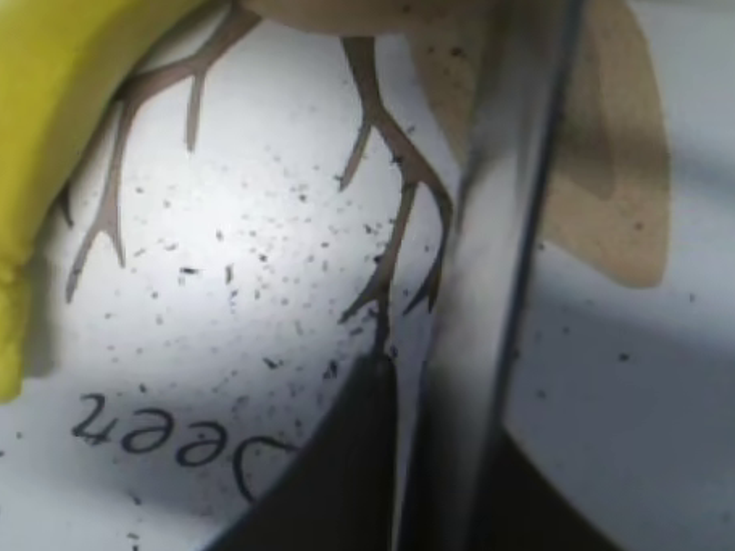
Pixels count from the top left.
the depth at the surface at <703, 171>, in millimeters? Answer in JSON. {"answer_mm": 132}
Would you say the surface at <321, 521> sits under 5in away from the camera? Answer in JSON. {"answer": true}
